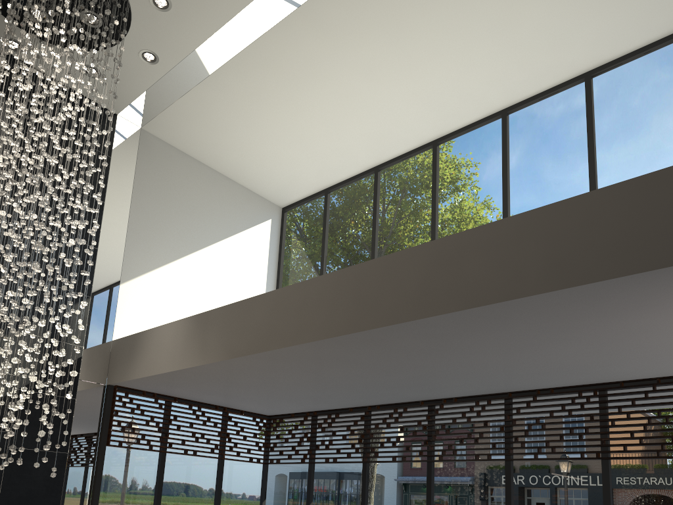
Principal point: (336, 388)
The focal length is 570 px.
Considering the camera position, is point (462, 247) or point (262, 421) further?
point (262, 421)

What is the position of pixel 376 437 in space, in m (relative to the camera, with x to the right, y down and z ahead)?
(0.45, 0.55, 6.39)

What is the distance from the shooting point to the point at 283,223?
834cm

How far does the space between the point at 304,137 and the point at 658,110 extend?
3.72m

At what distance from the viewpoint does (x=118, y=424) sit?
240 inches

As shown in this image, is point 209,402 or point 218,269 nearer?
point 209,402

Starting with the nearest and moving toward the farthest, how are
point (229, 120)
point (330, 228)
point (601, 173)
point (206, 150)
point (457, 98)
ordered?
point (601, 173), point (457, 98), point (229, 120), point (206, 150), point (330, 228)

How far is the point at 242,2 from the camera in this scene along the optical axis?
499 cm

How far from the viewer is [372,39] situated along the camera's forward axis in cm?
530

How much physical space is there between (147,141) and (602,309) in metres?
5.81

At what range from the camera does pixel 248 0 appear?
4.96 meters

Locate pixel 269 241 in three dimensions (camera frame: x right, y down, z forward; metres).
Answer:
(-0.96, -2.12, 8.17)

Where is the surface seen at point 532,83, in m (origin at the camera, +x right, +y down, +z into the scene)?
(1.99, -3.09, 5.74)

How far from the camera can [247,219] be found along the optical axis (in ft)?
25.9

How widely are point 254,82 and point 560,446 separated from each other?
4.76m

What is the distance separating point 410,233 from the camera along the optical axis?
6717 mm

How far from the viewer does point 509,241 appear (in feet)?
10.4

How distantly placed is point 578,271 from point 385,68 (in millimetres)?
3865

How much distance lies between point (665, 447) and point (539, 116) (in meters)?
3.58

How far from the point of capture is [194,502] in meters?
6.80

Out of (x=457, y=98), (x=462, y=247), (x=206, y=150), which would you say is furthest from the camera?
(x=206, y=150)

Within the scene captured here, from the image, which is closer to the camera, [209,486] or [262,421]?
[209,486]

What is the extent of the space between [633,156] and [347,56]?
2.85 m
